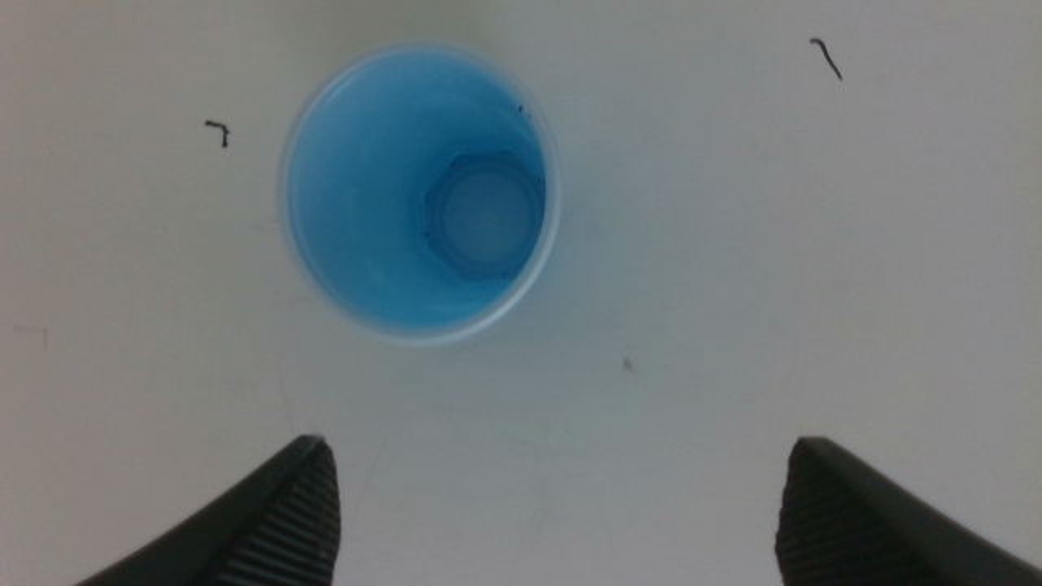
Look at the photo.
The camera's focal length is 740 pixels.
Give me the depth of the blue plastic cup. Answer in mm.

Roughly 272 millimetres.

